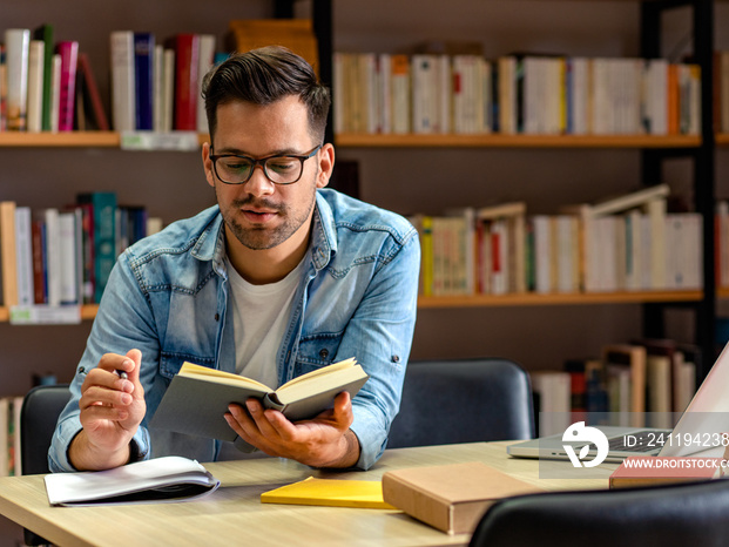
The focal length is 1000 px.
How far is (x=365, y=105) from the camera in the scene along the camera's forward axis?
284 cm

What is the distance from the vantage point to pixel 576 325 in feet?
11.0

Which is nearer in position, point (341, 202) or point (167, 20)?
point (341, 202)

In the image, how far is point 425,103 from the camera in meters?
2.89

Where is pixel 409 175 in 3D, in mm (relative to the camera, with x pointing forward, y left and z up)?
(3180, -142, 313)

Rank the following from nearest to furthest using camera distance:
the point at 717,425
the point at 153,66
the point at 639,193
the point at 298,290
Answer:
the point at 717,425
the point at 298,290
the point at 153,66
the point at 639,193

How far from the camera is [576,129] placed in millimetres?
3033

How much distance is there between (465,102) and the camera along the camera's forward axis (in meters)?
2.93

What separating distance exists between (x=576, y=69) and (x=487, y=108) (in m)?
0.32

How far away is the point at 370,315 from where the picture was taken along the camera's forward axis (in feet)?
5.36

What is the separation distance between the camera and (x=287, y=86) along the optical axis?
1611 millimetres

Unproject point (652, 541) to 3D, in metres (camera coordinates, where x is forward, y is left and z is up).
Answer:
(0.79, -0.23, -0.21)

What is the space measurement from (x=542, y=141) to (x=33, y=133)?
144cm

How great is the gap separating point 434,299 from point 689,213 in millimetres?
925

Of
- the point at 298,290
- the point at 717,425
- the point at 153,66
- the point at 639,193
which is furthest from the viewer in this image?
the point at 639,193

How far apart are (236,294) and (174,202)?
1329 millimetres

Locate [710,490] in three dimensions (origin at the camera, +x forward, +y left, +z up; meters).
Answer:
(0.81, -0.28, -0.18)

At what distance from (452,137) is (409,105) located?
0.16 metres

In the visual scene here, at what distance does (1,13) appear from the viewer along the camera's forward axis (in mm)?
2778

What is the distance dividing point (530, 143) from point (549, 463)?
5.37ft

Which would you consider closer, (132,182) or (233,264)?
(233,264)

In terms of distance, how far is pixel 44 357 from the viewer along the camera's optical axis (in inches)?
113

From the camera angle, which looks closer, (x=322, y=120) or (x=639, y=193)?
(x=322, y=120)
